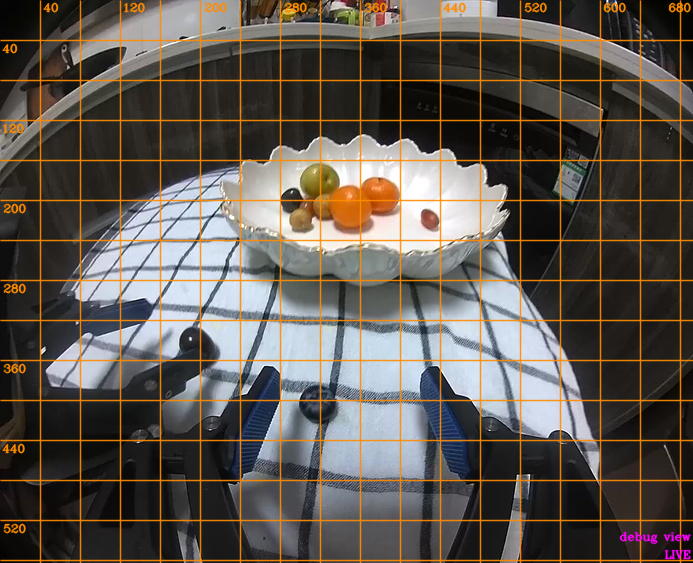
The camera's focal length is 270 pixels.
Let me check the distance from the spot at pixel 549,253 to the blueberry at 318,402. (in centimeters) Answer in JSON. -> {"answer_cm": 45.6}
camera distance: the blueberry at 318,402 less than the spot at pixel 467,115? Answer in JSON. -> {"answer": true}
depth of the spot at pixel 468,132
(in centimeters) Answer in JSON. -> {"answer_cm": 42.5}
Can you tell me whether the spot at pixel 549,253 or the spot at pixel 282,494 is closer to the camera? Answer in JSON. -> {"answer": "spot at pixel 282,494"}
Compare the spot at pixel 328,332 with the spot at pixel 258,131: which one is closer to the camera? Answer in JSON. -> {"answer": "spot at pixel 328,332"}
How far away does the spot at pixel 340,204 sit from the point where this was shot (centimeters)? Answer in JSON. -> {"answer_cm": 24.8}
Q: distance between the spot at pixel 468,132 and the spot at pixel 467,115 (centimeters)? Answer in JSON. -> {"answer_cm": 3.6}
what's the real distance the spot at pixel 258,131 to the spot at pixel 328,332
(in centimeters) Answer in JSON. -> {"answer_cm": 64.9}
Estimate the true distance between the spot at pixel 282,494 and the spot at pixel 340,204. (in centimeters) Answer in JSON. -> {"answer_cm": 24.1}
